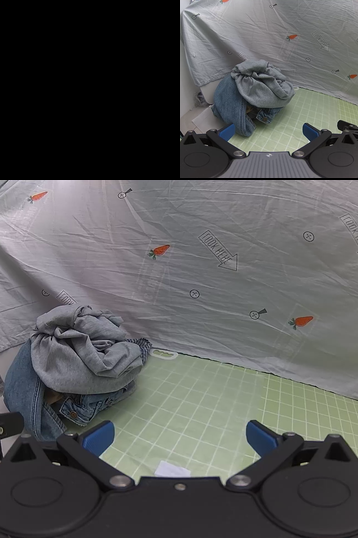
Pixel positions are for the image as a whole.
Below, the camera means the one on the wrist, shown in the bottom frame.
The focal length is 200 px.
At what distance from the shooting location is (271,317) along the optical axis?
55.4 centimetres

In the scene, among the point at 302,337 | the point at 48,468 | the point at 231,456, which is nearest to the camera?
the point at 48,468

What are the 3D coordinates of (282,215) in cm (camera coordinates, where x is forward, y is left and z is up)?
(39.5, -26.9, 38.5)

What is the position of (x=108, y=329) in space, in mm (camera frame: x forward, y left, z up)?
(423, 153, 64)

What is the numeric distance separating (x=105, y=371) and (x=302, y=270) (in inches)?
21.51

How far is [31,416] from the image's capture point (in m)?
0.32

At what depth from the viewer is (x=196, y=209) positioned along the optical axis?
481mm

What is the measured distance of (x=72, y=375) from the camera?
0.35 meters

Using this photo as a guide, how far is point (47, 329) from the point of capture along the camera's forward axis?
367mm

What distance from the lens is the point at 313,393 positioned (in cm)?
50.7

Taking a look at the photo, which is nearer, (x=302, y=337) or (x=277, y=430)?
(x=277, y=430)

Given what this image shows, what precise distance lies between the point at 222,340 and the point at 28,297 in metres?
0.64

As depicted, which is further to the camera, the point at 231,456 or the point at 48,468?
the point at 231,456

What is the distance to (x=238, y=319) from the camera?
0.60 m

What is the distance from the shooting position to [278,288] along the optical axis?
0.51 metres

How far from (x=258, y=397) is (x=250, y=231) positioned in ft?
1.48

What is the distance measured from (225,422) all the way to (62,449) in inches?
15.57
